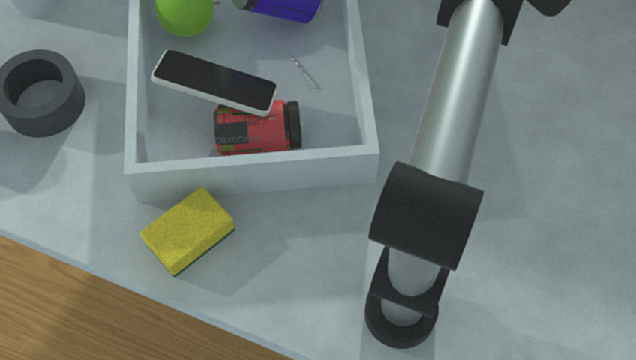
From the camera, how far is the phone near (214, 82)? Close to 36.6 inches.
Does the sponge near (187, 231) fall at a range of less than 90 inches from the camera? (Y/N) Y.
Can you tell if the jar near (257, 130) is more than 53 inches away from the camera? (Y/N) N.
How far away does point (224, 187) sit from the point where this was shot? Roughly 36.8 inches.
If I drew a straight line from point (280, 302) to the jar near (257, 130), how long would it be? Just about 8.2 inches.
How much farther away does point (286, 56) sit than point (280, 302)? 6.3 inches farther.
